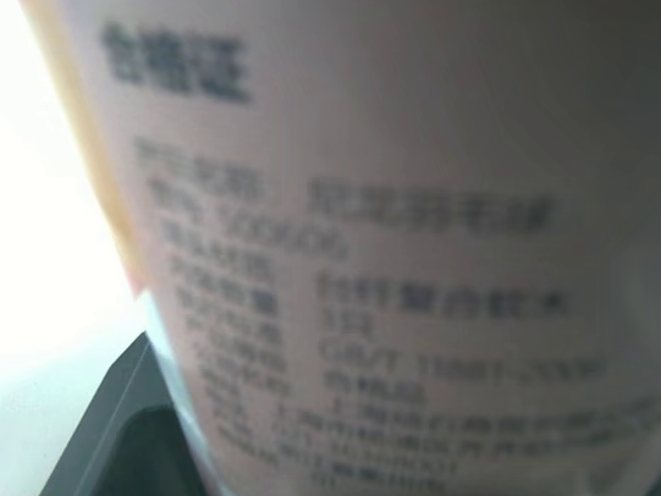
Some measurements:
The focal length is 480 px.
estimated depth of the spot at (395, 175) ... 3 centimetres
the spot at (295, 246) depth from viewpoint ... 4 centimetres
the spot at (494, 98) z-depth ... 3 centimetres
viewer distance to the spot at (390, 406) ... 5 centimetres
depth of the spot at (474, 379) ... 4 centimetres
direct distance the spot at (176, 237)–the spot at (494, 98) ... 3 centimetres
